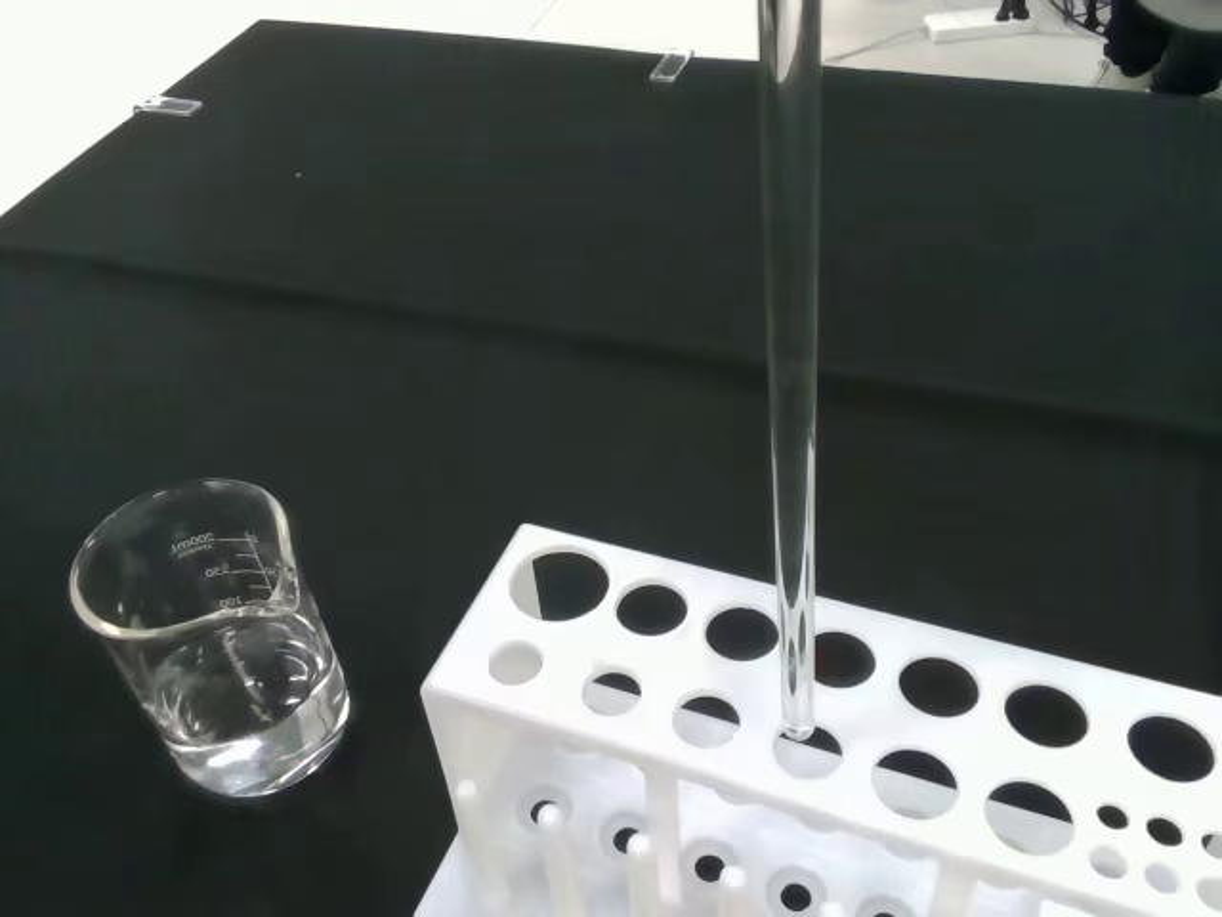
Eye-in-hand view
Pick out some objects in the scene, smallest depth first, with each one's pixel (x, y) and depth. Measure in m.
white plastic test tube rack: [606, 721]; 0.324 m
clear glass beaker: [195, 591]; 0.423 m

